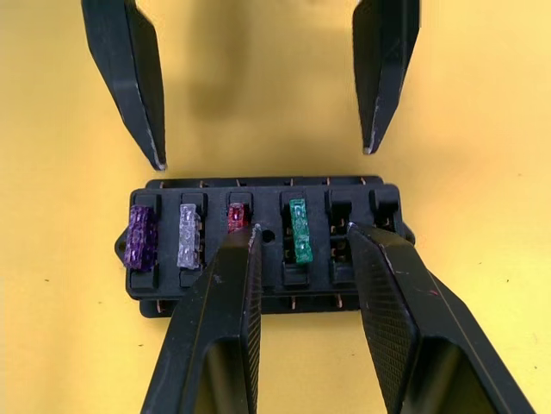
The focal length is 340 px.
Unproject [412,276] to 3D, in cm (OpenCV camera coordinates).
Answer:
(2.8, 1.4, 6.8)

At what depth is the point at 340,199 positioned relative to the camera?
0.11 m

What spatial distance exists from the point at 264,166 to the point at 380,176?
48 millimetres

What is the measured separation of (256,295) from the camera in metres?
0.08

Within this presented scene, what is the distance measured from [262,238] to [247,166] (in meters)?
0.04

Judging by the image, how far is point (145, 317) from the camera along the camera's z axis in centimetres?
11.9

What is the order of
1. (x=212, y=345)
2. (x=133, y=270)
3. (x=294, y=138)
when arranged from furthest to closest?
(x=294, y=138)
(x=133, y=270)
(x=212, y=345)

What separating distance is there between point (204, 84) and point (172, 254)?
0.254 ft

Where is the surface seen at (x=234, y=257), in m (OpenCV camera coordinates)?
(-0.009, 0.012, 0.077)

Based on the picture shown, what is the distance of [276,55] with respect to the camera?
0.15 metres

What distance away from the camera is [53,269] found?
127mm

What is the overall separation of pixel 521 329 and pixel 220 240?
124 mm

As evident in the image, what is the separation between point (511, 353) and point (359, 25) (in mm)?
138

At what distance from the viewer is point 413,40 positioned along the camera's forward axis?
106 millimetres

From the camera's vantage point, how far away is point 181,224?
104 mm

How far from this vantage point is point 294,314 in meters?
0.12

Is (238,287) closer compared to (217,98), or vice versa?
(238,287)

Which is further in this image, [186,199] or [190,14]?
[190,14]

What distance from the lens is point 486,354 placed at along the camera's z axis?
5.7cm

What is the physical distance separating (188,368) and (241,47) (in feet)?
0.45

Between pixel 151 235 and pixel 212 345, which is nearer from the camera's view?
pixel 212 345

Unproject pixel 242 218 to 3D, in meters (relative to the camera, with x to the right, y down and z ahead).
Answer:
(-0.010, 0.004, 0.105)

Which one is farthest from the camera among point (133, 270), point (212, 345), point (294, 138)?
point (294, 138)
